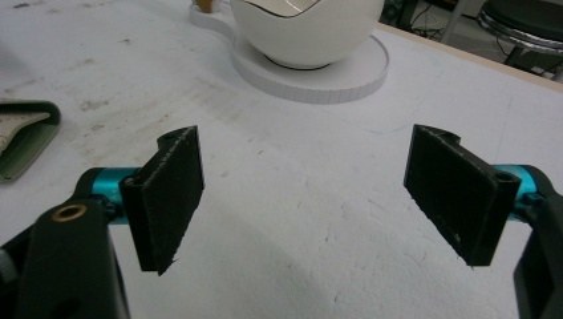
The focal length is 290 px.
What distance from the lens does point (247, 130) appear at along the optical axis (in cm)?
22.9

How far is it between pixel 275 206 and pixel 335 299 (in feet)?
0.208

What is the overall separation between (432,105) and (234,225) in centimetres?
21.7

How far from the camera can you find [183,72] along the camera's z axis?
27.9cm

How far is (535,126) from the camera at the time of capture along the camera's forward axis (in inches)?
10.26

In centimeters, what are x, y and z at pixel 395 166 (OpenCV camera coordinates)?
(8.4, 0.6, 21.4)

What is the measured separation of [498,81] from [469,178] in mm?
309

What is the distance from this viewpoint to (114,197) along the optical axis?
78mm

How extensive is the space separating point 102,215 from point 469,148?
25.7 centimetres

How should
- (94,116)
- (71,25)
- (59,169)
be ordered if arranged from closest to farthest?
(59,169), (94,116), (71,25)

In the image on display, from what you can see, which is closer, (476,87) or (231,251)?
(231,251)

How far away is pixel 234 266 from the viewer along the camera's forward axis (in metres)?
0.155

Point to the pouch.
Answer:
(23, 136)

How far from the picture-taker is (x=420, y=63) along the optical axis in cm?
32.7

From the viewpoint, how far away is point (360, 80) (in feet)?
0.880

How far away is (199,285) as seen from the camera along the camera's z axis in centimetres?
14.7

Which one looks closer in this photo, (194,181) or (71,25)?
(194,181)

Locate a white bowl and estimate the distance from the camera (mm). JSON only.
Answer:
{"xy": [306, 25], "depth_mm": 216}

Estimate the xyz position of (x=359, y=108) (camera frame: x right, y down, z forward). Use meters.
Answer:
(0.070, -0.046, 0.260)
